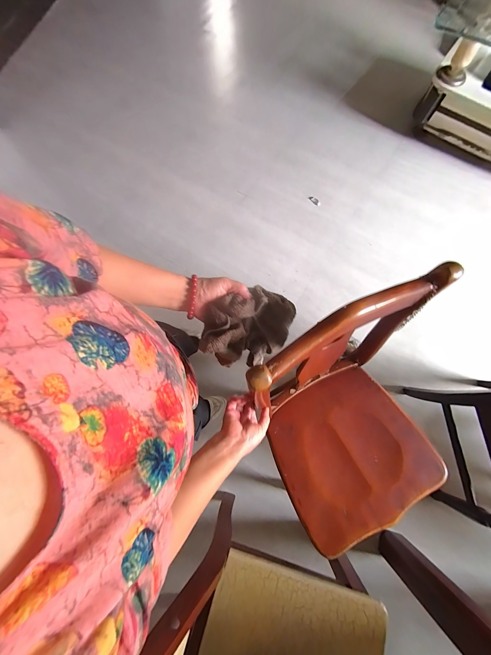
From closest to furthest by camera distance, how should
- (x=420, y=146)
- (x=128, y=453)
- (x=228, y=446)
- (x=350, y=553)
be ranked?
1. (x=128, y=453)
2. (x=228, y=446)
3. (x=350, y=553)
4. (x=420, y=146)

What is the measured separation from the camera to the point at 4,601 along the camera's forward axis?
4.66 inches

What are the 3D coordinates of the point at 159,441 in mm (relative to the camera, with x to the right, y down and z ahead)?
(-73, 97, 209)

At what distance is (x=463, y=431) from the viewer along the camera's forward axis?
1.096m

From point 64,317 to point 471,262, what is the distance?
1844mm

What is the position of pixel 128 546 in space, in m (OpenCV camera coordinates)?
(-0.086, 0.160, 0.181)

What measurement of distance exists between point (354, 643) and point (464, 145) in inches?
89.09

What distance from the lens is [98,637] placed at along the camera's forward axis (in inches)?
5.99

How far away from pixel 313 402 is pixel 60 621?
2.163ft

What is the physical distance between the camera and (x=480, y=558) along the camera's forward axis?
0.947m

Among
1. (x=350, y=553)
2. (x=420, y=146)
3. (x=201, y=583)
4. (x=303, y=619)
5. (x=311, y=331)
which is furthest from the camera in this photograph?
(x=420, y=146)

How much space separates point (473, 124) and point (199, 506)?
2.199 m

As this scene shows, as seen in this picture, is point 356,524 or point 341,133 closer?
point 356,524

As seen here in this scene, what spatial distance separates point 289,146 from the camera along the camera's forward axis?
1.501 metres

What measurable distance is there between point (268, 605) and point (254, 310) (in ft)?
2.364

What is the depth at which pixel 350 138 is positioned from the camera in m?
1.439

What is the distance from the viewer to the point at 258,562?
0.623 metres

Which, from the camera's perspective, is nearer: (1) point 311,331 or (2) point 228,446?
(1) point 311,331

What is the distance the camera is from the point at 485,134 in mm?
1379

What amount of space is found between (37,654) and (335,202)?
173.0cm

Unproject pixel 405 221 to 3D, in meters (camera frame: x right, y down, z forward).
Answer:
(0.953, -0.633, 1.466)

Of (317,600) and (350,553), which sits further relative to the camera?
(350,553)

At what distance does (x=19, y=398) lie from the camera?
0.464 feet
